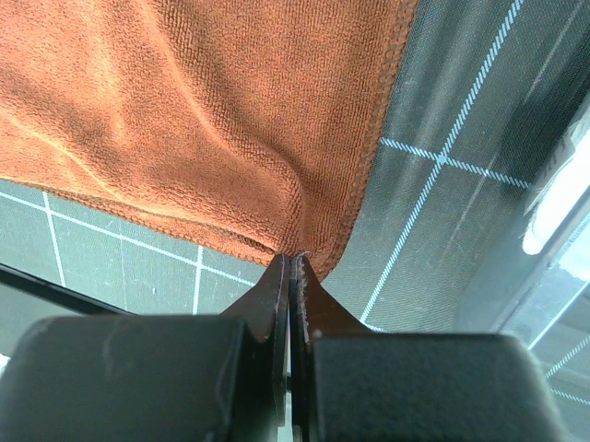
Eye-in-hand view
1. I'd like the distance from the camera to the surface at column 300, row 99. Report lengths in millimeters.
151 mm
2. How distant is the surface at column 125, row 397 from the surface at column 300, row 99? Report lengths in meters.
0.139 m
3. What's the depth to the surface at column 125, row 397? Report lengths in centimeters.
3.0 cm
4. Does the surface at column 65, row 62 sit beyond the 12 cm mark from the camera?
yes
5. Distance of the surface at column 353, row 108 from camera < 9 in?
yes
